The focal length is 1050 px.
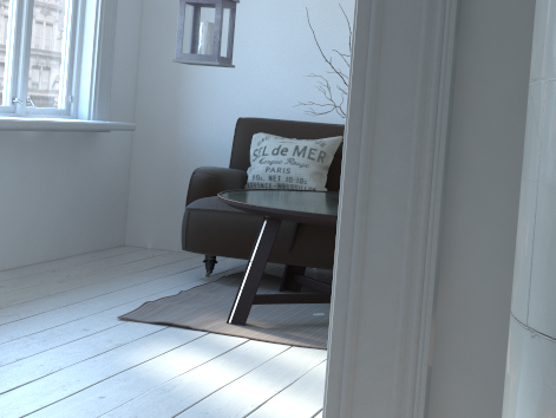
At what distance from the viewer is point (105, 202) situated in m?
6.16

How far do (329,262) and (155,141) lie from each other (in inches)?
70.6

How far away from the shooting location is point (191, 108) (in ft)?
20.5

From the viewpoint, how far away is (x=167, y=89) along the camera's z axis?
248 inches

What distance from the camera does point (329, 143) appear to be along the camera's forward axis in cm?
560

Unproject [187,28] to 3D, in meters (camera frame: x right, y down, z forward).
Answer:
(-0.41, -0.82, 4.75)

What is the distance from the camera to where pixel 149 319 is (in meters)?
4.30

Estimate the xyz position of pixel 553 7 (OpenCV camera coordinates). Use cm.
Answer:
(35, -25, 129)

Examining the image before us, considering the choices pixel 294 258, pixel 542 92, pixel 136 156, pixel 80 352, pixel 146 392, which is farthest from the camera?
pixel 136 156

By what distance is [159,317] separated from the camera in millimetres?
4358

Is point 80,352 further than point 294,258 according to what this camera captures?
No

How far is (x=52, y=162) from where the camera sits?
219 inches

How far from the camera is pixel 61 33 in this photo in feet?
18.6

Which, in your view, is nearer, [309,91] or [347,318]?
[347,318]

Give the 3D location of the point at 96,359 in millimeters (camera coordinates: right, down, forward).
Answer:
(-607, 502, 3610)

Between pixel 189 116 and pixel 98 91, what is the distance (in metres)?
0.65

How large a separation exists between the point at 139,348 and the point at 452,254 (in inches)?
86.7

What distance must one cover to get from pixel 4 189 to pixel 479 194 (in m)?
3.80

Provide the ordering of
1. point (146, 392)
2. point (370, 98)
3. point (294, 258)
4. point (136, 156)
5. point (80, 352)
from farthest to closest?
1. point (136, 156)
2. point (294, 258)
3. point (80, 352)
4. point (146, 392)
5. point (370, 98)

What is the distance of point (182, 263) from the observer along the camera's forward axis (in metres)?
5.86

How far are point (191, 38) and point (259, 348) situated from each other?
1563 mm

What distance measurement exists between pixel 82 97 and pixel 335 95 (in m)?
1.41

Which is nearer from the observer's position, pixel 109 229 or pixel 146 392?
pixel 146 392
